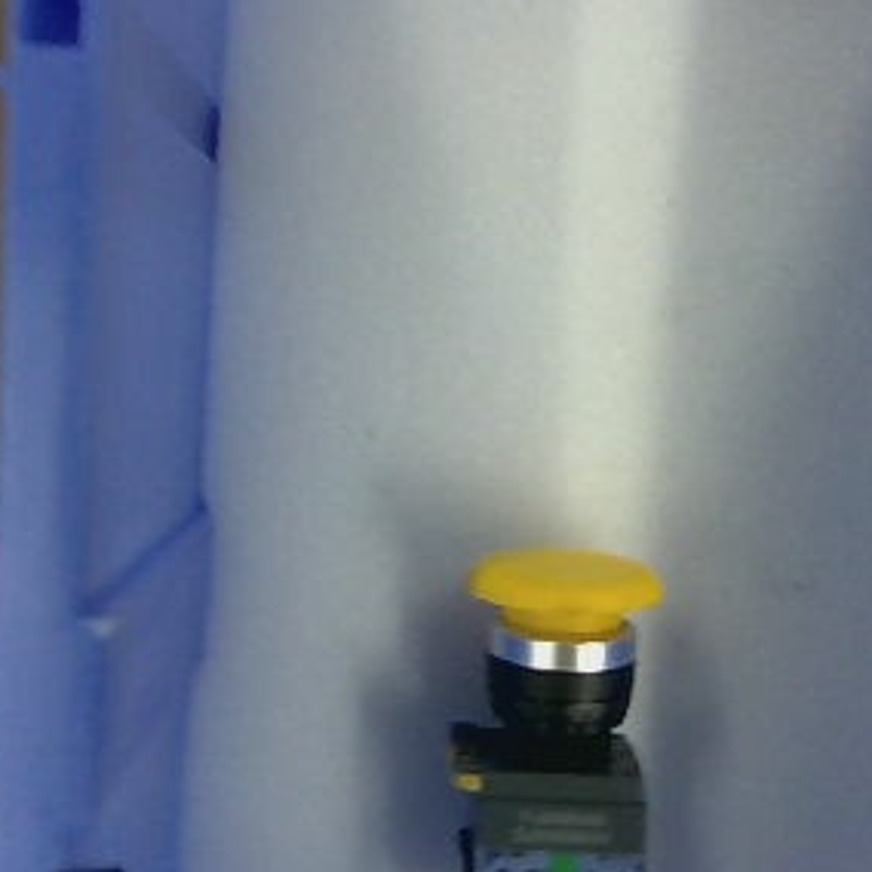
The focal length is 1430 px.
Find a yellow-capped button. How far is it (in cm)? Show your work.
Pixel: (551, 591)
Opposite edges: (474, 595), (661, 595)
Apparent size = 661 - 474 = 187 px
Actual size: about 3.8 cm
Distance from the camera = focal length * actual size / apparent size = 1430 * 3.8 / 187 = 29.1 cm
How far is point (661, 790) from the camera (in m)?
0.31
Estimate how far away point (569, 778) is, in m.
0.27
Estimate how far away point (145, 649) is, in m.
0.24
